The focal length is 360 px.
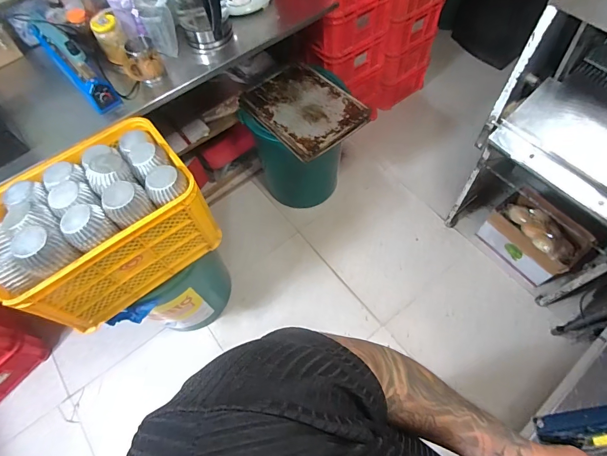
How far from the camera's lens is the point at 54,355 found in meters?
1.485

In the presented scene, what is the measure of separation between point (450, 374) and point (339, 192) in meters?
0.957

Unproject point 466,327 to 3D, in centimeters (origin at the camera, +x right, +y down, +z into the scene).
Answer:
(65.0, 39.6, 142.3)

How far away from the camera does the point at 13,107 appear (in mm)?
1022

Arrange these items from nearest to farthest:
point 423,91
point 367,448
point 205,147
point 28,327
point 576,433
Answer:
point 367,448, point 576,433, point 28,327, point 205,147, point 423,91

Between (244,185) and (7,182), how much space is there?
1029 millimetres

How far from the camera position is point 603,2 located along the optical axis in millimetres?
692

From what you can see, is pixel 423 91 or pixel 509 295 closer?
pixel 509 295

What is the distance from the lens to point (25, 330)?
1368 millimetres

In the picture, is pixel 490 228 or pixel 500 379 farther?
pixel 490 228

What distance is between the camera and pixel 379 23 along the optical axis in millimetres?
1448

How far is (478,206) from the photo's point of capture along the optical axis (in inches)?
64.71

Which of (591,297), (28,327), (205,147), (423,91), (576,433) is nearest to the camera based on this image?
(576,433)

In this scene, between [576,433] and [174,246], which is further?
[174,246]

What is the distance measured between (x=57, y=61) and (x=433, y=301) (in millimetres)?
1563

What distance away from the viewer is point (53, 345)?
149.3 cm

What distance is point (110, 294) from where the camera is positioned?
0.981 meters

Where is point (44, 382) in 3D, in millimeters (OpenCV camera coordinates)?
(-1049, 625, 1442)

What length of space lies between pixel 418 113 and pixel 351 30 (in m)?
0.746

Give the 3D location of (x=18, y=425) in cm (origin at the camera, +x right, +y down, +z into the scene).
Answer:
(-110.5, 76.8, 138.1)

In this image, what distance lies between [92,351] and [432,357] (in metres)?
1.375

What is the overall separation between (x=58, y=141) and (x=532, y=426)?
53.11 inches

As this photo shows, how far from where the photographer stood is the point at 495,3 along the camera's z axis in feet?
6.043
